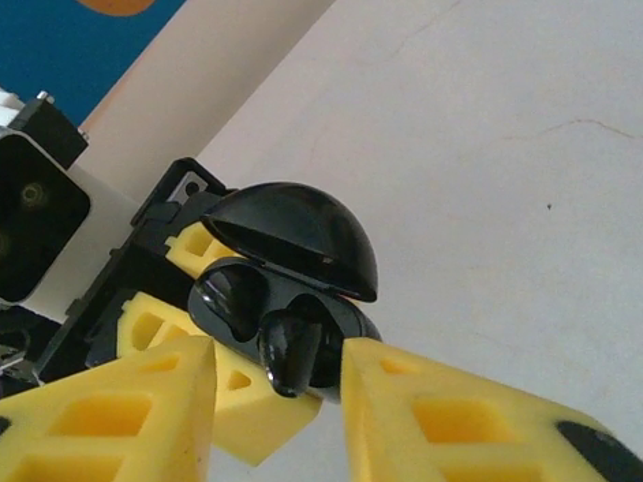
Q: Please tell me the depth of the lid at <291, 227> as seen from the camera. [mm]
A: 114mm
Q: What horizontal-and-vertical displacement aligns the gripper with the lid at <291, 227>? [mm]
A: 3mm to the right and 10mm up
